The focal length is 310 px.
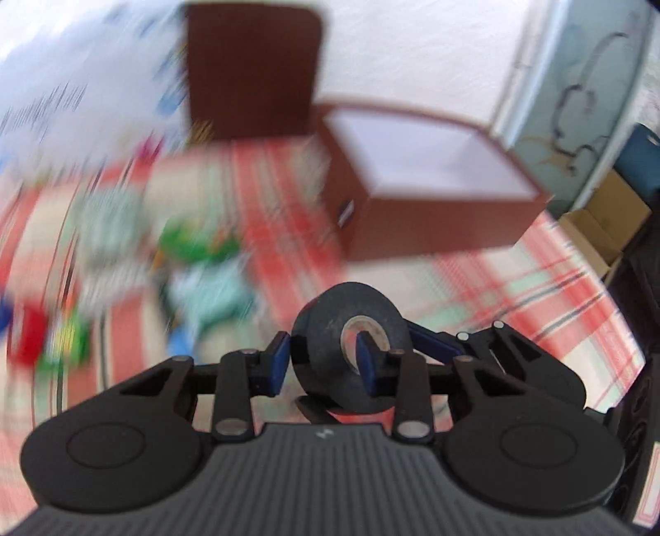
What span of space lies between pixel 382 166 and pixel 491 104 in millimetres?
428

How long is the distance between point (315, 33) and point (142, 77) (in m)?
0.261

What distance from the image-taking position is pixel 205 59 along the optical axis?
33.7 cm

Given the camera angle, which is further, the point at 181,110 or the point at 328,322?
the point at 181,110

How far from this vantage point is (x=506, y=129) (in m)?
0.631

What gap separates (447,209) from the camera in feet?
0.887

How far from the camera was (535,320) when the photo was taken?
31.4 centimetres

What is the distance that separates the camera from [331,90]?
0.471 meters

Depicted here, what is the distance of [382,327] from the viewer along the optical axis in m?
0.174

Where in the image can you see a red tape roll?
[29,342]

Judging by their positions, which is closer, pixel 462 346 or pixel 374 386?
pixel 374 386

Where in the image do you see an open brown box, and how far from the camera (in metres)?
[433,223], 0.286 metres

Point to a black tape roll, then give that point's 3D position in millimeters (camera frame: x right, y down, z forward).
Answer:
(326,351), at (3, 44, 157)

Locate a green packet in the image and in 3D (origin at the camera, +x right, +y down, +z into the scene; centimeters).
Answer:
(194, 243), at (-11.5, -2.0, 26.2)

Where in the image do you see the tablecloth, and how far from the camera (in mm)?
[495, 280], 353 mm

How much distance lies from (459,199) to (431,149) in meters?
0.222

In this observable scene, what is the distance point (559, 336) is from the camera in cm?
29.8

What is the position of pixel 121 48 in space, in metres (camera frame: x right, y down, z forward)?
(-0.270, -0.293, 0.268)

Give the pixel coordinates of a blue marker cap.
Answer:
(182, 344)

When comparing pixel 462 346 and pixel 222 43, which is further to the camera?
pixel 222 43

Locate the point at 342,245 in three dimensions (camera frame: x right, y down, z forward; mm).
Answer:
(21, -21, 313)

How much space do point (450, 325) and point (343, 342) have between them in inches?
7.05

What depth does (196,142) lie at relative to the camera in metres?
0.428
